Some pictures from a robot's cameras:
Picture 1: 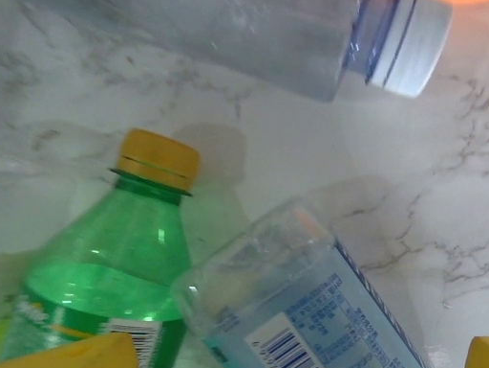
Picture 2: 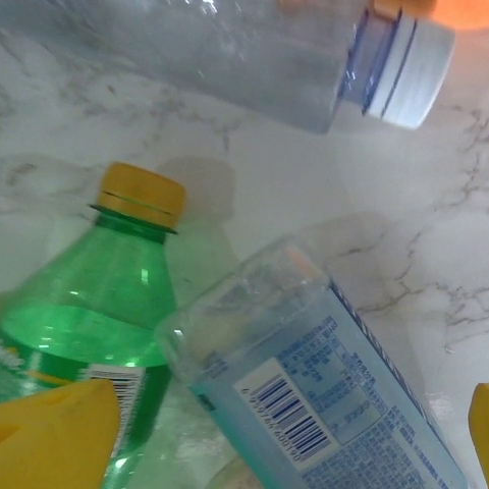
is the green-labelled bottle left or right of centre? Left.
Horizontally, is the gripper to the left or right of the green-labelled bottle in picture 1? Right.
